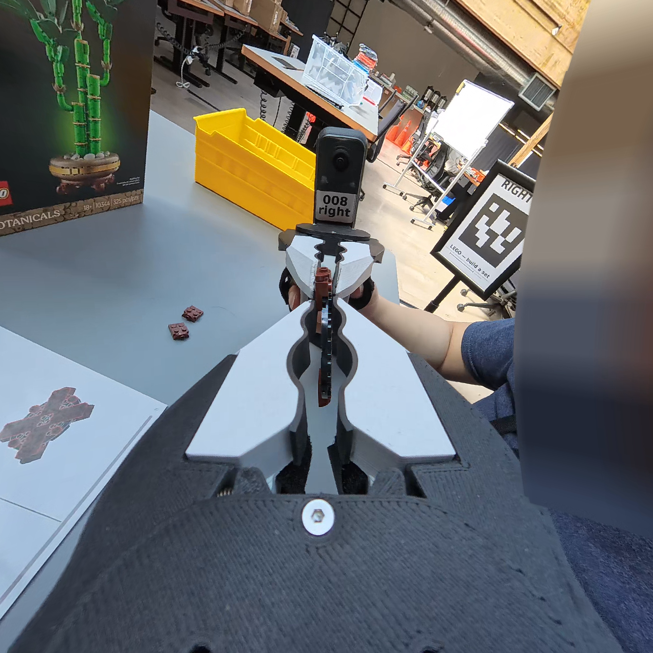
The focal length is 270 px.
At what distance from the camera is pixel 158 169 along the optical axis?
1.575 ft

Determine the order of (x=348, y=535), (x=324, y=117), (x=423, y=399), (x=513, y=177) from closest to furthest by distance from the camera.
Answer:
(x=348, y=535) < (x=423, y=399) < (x=513, y=177) < (x=324, y=117)

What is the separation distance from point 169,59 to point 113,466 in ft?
15.896

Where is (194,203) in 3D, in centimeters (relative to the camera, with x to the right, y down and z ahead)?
(-22.5, -21.0, 46.8)

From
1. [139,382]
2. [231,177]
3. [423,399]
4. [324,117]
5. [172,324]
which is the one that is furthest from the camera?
[324,117]

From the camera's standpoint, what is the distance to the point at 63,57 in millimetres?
233

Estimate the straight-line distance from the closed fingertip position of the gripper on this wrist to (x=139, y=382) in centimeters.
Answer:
21.2

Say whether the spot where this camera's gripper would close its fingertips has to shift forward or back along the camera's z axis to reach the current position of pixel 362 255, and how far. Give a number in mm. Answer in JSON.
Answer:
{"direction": "forward", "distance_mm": 48}

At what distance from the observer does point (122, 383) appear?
24.7 centimetres

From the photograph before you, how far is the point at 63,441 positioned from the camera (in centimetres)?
20.5

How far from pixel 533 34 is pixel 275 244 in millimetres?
7832

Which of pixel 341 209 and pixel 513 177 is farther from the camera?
pixel 513 177

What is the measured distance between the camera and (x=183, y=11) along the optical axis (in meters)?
2.353

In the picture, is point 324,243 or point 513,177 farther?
point 513,177

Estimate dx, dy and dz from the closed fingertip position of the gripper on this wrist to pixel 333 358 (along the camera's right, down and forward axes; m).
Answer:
(0.010, 0.058, 0.223)

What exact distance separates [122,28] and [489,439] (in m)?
0.426

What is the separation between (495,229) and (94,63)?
0.889 meters

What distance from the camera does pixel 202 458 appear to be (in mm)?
64

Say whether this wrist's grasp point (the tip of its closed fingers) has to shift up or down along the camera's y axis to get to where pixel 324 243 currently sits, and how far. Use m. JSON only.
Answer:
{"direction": "up", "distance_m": 0.053}

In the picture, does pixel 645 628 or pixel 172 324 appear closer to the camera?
pixel 645 628

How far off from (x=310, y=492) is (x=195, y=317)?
226mm

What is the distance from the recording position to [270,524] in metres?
0.049

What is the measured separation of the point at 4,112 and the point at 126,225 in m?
0.148

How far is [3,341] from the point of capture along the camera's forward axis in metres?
0.226

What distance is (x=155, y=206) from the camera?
418mm

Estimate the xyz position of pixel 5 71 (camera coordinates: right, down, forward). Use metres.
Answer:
(-0.246, -0.195, 0.210)

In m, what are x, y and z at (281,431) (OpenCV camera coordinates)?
(-0.012, 0.027, 0.070)
